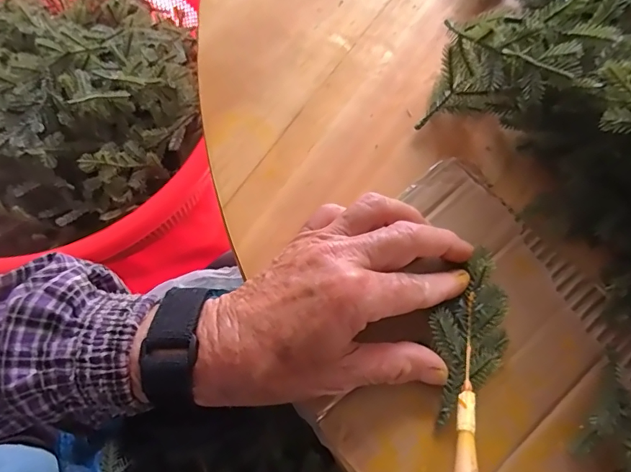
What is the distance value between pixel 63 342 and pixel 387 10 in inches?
12.30

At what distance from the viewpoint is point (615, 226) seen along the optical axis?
257mm

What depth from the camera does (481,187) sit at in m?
0.289

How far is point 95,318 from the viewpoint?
0.226 metres

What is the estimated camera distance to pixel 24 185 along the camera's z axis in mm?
452

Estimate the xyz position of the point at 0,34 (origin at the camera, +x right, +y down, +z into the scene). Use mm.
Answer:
(-347, -222, 509)

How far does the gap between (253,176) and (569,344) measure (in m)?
0.210

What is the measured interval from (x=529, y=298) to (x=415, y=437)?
10.1 cm

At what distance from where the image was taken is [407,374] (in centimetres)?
23.3

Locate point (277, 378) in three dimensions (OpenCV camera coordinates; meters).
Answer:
(-0.017, 0.066, 0.213)

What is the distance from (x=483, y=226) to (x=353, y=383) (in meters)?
0.125

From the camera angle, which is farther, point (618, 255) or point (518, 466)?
point (618, 255)

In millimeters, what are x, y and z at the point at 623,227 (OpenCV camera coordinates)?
(169, -5, 254)

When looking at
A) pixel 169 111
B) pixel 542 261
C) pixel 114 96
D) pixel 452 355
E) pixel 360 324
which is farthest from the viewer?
pixel 169 111

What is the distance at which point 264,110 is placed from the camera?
1.050ft

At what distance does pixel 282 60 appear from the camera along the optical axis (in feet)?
1.105

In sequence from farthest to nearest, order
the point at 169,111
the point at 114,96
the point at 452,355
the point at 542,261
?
the point at 169,111 > the point at 114,96 > the point at 542,261 > the point at 452,355

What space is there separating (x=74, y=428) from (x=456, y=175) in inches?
10.48

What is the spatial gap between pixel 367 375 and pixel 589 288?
141mm

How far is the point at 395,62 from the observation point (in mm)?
332

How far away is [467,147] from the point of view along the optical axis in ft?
1.004

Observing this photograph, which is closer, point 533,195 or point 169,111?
point 533,195
